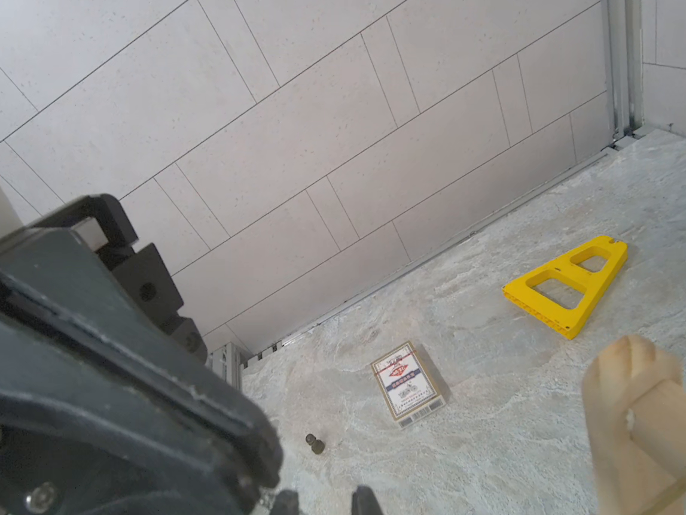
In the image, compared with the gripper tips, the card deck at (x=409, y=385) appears higher.
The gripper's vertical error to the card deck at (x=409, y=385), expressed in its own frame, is 23.4cm down.
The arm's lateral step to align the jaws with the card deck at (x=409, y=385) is 10.0cm to the right.
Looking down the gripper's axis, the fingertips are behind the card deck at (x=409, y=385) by 31.0cm.
